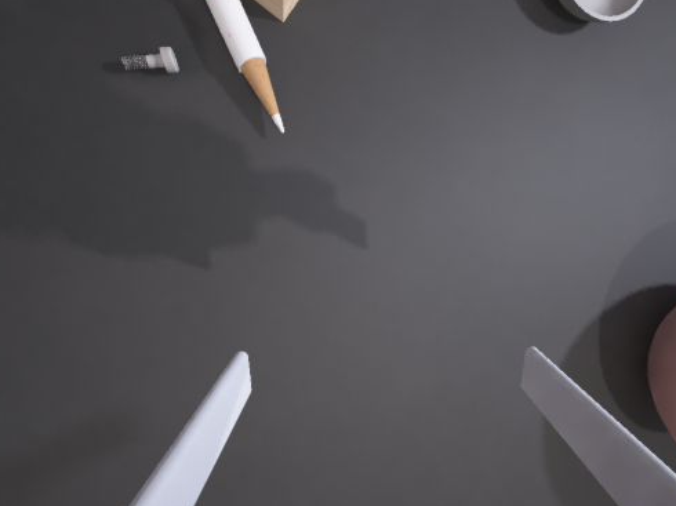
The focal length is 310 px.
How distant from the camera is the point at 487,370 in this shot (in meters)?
0.220

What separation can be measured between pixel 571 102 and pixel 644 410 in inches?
10.51

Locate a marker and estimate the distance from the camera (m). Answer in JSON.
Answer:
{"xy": [237, 32], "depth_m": 0.166}

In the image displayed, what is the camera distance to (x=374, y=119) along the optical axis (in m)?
0.197

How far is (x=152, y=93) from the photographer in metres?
0.175

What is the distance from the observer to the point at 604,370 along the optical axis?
240 mm

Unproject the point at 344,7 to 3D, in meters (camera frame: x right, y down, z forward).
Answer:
(0.004, -0.149, 0.191)

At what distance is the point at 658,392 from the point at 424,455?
18.3cm

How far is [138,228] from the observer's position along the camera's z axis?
177 mm

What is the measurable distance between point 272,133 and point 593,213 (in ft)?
0.807

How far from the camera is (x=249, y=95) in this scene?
18.3cm

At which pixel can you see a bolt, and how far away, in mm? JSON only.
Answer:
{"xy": [153, 61], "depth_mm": 167}

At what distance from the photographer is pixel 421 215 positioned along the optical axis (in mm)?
205

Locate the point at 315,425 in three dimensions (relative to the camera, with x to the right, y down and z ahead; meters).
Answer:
(-0.014, 0.111, 0.198)

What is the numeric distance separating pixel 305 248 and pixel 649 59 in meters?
0.311

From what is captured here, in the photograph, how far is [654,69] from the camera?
235mm
